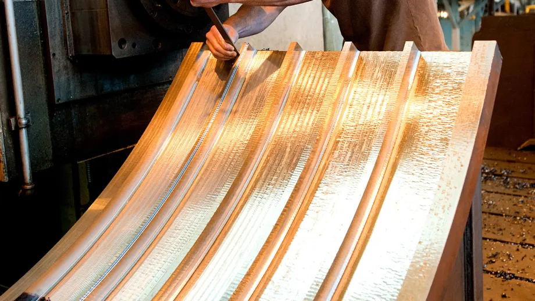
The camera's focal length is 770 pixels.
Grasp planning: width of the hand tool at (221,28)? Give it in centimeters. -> 2.0 centimeters
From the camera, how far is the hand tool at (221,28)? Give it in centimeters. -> 230.9 centimeters
